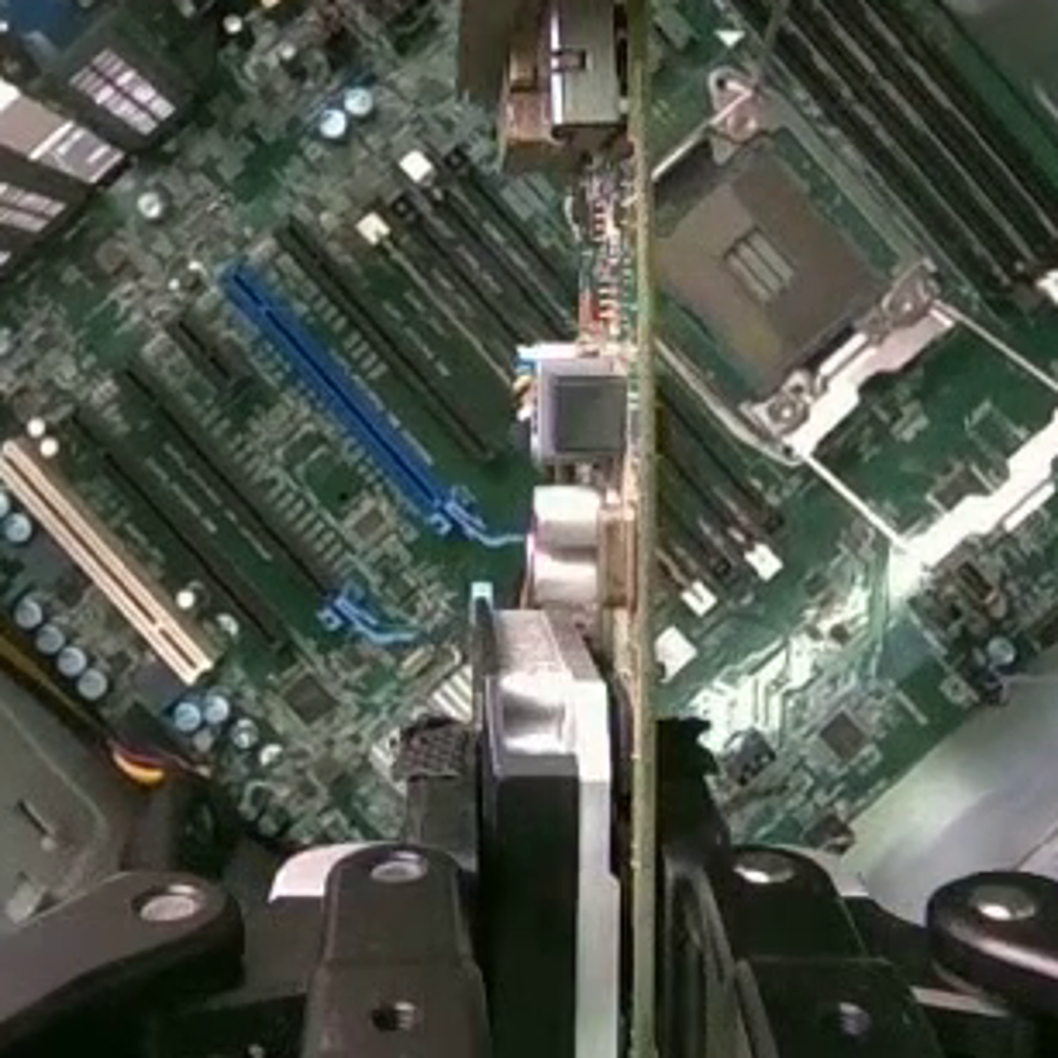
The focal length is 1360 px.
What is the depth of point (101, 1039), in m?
0.090
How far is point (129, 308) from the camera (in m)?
0.392
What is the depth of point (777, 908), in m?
0.103
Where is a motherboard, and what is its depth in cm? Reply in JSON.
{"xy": [225, 435], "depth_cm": 39.3}
